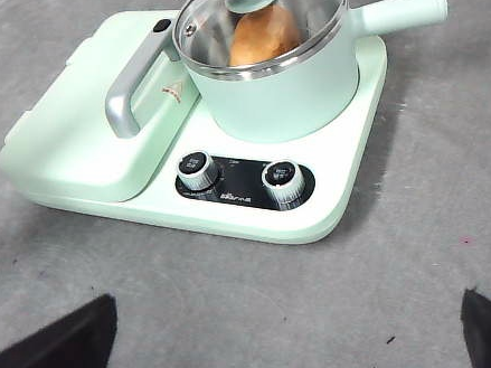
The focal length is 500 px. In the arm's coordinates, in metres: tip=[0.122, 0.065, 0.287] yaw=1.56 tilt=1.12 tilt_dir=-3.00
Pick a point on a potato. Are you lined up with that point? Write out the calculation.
Potato: pixel (263, 34)
Going straight down, the gripper lands: below the picture
Offset right in the picture: about -0.060 m
Offset up in the picture: about 0.326 m
Picture right, in the arm's axes = (cos(yaw), sin(yaw)) = (cos(1.56), sin(1.56)) = (0.011, 1.000)
Picture up, in the arm's axes = (-sin(yaw), cos(yaw)) = (-1.000, 0.011)
Move = offset right * picture right + offset up * picture up = -0.060 * (0.011, 1.000) + 0.326 * (-1.000, 0.011) = (-0.327, -0.056) m
New position = tip + move = (0.122, 0.065) + (-0.327, -0.056) = (-0.205, 0.009) m
Distance to move = sqrt((-0.327)^2 + (-0.056)^2) = 0.332 m
Lined up (within 0.02 m)? 0.332 >= 0.02, so no
